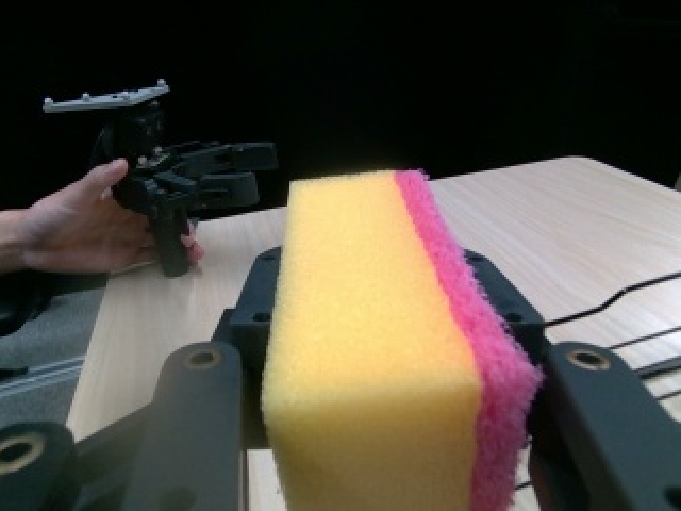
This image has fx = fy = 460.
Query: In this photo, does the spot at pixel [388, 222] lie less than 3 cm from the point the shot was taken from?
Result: Nope.
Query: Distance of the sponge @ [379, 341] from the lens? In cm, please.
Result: 5.6 cm.
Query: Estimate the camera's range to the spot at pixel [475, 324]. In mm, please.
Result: 58 mm.
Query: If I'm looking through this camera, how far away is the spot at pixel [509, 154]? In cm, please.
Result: 96.7 cm.
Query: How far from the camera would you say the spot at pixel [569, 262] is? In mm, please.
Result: 394 mm.
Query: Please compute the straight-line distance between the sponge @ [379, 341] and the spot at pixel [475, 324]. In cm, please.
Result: 1.2 cm.
